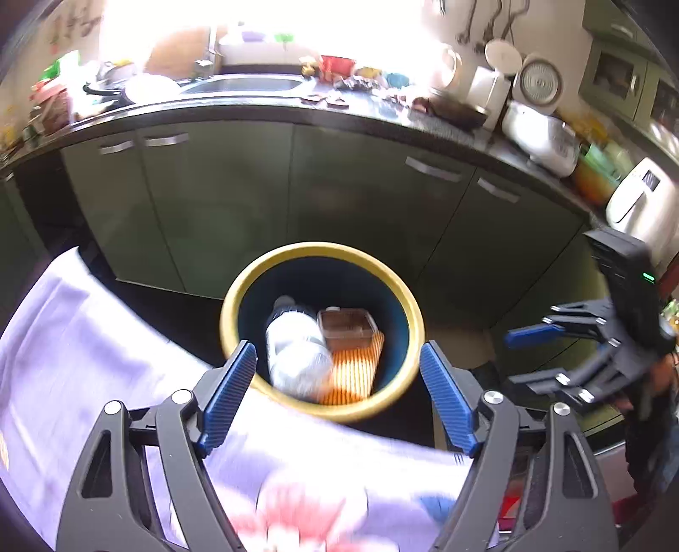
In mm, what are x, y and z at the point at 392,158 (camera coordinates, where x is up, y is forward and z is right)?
(250, 498, 116)

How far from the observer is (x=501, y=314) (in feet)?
3.140

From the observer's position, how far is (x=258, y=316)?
12.52 inches

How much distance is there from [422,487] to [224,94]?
72.8cm

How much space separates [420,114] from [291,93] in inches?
13.10

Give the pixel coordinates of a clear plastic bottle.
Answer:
[297, 353]

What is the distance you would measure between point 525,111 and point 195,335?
4.623 ft

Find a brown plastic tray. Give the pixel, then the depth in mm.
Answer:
(346, 323), 341 mm

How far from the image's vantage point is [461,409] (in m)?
0.071

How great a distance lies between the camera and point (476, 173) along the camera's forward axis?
0.501m

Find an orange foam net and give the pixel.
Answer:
(357, 374)

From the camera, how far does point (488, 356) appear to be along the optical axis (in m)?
1.035

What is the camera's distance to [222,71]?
69.7 centimetres

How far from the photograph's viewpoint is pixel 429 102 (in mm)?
583

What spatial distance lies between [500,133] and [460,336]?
2.921 ft

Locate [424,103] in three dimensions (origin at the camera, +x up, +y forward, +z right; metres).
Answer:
(0.491, 0.587, 0.245)

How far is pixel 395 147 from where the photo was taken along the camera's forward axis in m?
0.477

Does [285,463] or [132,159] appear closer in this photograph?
[285,463]

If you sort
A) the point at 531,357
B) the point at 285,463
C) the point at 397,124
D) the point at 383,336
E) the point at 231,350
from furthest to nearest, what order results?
the point at 531,357
the point at 397,124
the point at 383,336
the point at 231,350
the point at 285,463

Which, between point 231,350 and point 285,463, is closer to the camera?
point 285,463

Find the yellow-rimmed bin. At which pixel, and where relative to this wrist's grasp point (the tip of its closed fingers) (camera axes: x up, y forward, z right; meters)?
(323,251), offset (0.072, 0.229, -0.019)
